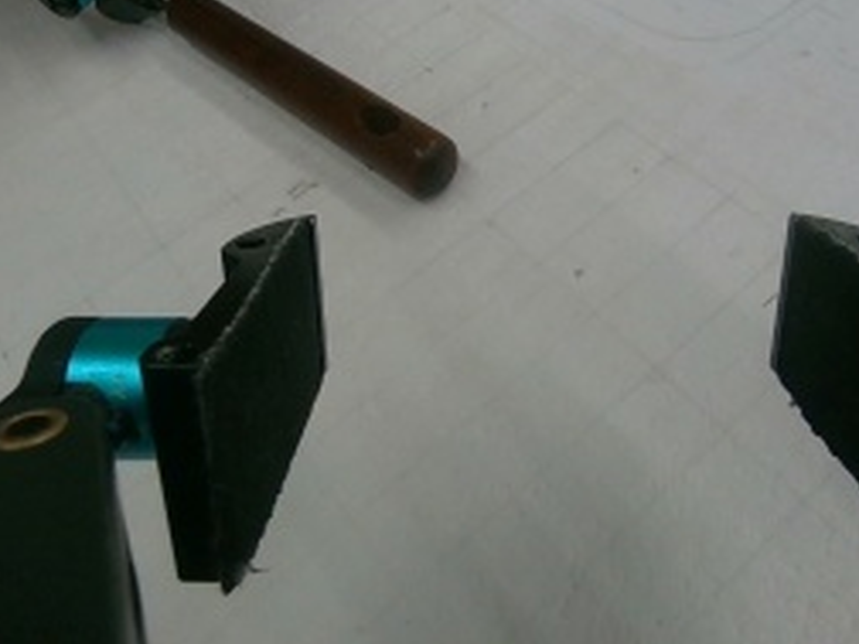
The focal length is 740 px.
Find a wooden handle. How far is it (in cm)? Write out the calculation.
Position in the image: (345, 110)
Endpoints: (295, 113), (325, 68)
Size in pixels = √((325 - 295)² + (113 - 68)²) = 54 px
Physical size ≈ 1.6 cm
Depth = focal length · physical size / size in pixels = 740 · 1.6 / 54 = 21.9 cm
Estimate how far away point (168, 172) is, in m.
0.224
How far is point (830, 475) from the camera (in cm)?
14.5
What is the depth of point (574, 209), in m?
0.193
